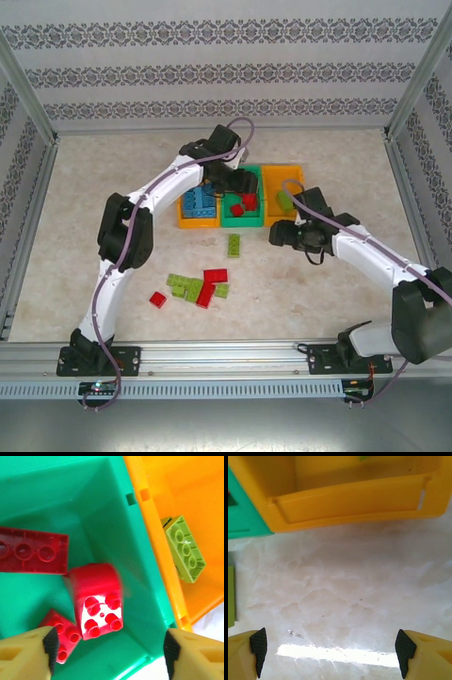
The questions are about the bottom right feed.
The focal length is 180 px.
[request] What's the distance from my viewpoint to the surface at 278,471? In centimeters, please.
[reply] around 13.0cm
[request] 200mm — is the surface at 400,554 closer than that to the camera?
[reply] yes
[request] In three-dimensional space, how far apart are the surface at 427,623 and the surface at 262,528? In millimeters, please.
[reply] around 148mm
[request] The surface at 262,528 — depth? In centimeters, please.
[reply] around 13.5cm
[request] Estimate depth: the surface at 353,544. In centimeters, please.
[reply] around 15.9cm
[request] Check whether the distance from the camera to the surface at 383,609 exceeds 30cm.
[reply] no
